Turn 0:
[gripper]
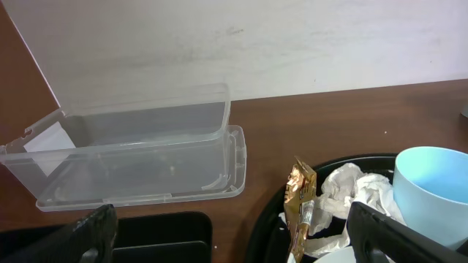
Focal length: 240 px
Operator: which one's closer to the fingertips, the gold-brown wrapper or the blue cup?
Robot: The gold-brown wrapper.
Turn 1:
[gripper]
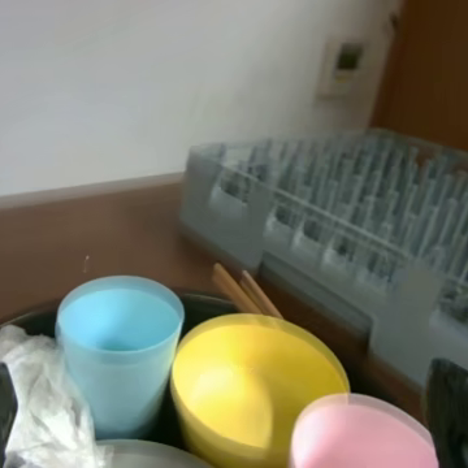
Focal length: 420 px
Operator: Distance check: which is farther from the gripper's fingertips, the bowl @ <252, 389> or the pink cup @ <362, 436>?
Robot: The bowl.
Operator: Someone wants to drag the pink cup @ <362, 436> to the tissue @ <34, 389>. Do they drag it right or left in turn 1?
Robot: Left.
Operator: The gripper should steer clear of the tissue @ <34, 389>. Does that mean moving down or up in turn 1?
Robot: Up.
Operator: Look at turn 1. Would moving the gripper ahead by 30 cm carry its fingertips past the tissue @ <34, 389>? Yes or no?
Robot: Yes.
